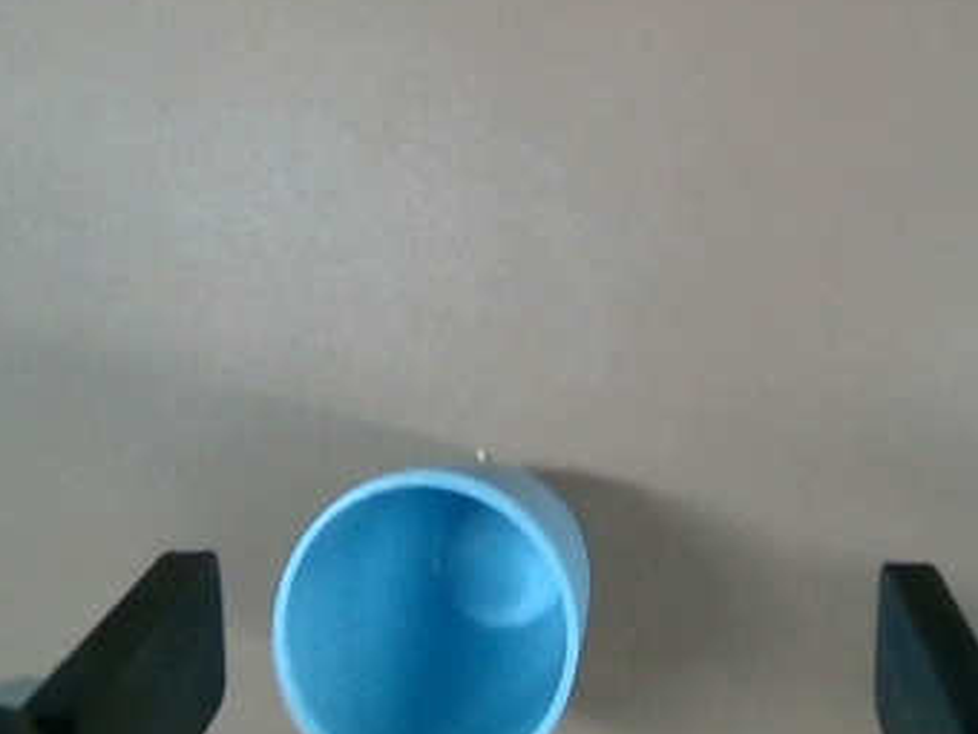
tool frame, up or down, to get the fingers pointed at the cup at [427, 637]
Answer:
Down.
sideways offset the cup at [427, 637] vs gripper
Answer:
Left 5.3 centimetres.
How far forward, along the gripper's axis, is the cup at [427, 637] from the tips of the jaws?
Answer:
18.7 centimetres.
